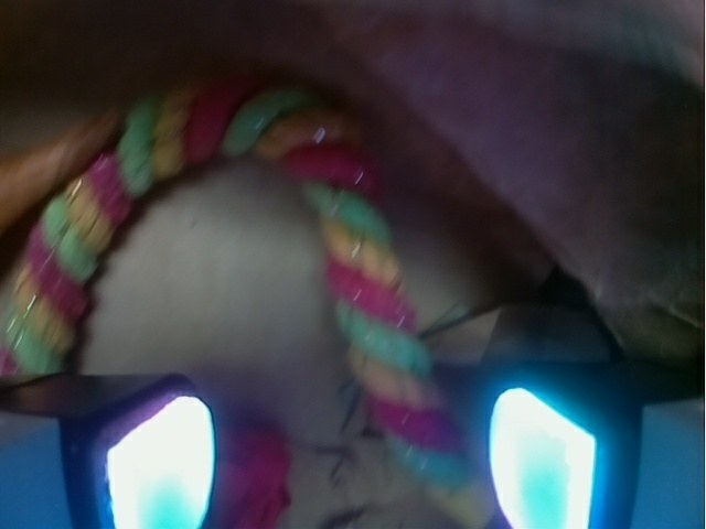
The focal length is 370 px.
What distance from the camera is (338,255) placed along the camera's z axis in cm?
8.7

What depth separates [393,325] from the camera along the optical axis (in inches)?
3.34

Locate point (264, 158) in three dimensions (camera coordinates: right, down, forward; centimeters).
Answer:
(-2.0, -3.1, 10.1)

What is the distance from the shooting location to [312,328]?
105 millimetres

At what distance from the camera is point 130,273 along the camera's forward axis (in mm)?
99

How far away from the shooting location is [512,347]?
0.329 feet

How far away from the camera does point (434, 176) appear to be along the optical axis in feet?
0.33

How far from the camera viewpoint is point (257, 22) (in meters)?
0.09

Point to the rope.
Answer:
(370, 337)

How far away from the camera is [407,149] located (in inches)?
3.90

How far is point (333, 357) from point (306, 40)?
8.6cm

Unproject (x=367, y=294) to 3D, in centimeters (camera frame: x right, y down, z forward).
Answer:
(0.8, 0.6, 8.5)

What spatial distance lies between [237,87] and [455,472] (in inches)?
4.14

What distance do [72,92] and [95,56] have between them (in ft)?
0.04

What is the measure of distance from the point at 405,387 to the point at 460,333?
28 mm
